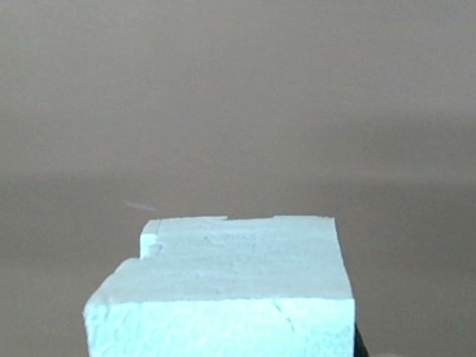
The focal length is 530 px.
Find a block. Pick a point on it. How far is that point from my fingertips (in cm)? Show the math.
Where the fingertips would meet: pixel (239, 351), depth: about 16.4 cm
Block: pixel (221, 330), depth: about 11.2 cm
Forward = object depth - fingertip depth = 11.2 - 16.4 = -5.2 cm
Right of the fingertips: about -0.1 cm
Down from the fingertips: about -2.4 cm
Total distance = sqrt(forward^2 + right^2 + down^2) = sqrt((-5.2)^2 + (-0.1)^2 + (-2.4)^2) = 5.7 cm
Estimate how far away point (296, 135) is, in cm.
37.5
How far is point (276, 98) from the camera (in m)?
0.370
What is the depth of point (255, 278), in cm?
12.3
